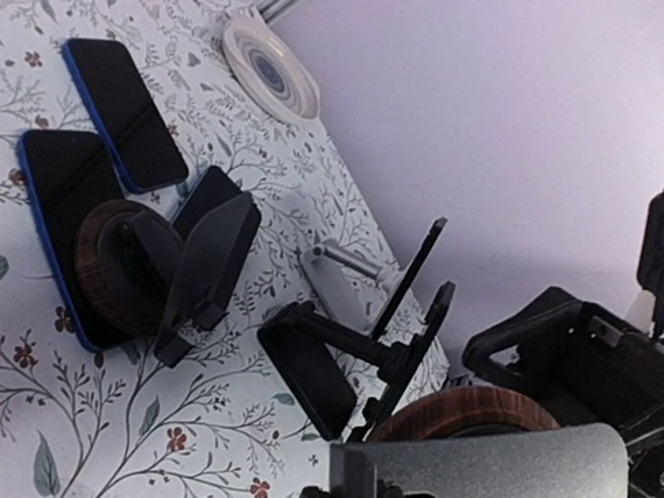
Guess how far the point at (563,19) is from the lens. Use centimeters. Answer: around 59.3 cm
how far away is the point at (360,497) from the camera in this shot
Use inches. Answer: around 3.1 in
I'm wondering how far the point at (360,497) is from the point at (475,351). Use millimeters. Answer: around 136 mm
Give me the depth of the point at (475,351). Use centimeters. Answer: around 20.1 cm
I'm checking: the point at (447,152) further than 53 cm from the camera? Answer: yes
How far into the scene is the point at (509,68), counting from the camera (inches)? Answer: around 25.2 in
